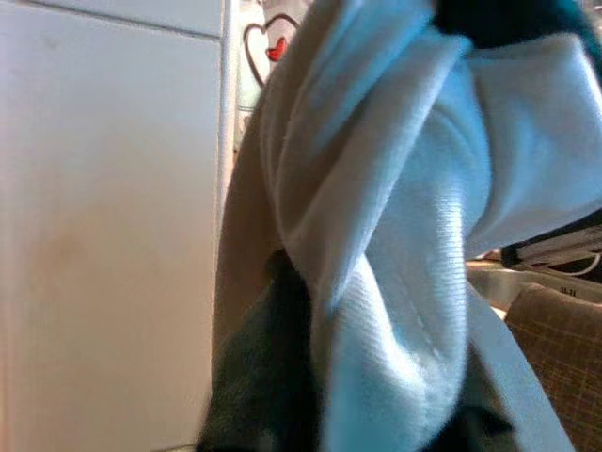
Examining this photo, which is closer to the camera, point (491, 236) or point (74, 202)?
point (491, 236)

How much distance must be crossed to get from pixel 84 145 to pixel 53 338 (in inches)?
4.71

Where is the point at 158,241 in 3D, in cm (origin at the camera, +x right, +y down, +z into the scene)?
(-9.5, 1.0, 24.7)

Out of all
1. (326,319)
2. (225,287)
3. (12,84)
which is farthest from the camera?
(12,84)

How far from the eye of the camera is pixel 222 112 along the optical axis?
0.24m

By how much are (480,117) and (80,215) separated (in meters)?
0.23

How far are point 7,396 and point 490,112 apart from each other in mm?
286

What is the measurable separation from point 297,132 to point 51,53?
0.20 m

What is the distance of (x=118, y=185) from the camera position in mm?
230

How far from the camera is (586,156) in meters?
0.07

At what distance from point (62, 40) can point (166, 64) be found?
52 mm

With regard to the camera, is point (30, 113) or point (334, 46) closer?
point (334, 46)

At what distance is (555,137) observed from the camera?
64 mm

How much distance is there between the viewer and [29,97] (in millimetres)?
202

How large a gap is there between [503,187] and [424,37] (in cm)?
2.9

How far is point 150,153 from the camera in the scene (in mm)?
233

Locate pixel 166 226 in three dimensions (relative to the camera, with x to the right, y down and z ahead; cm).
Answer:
(-9.0, 0.0, 24.7)

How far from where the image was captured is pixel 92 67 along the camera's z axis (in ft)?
0.69

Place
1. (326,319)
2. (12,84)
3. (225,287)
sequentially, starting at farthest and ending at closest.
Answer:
(12,84), (225,287), (326,319)

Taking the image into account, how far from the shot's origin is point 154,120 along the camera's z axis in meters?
0.23

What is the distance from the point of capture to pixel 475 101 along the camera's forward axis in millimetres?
63

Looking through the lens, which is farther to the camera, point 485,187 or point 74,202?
point 74,202

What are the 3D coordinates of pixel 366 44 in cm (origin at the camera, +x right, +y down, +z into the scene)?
(1.0, -2.9, 6.0)
